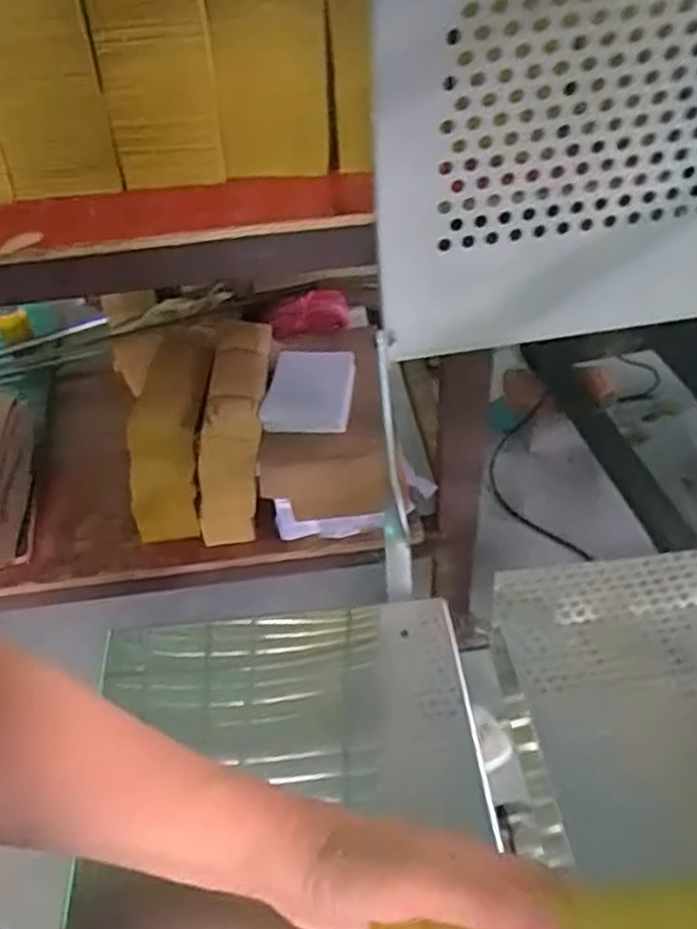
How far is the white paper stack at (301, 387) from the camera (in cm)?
106.9
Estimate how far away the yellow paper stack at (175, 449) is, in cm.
114.1
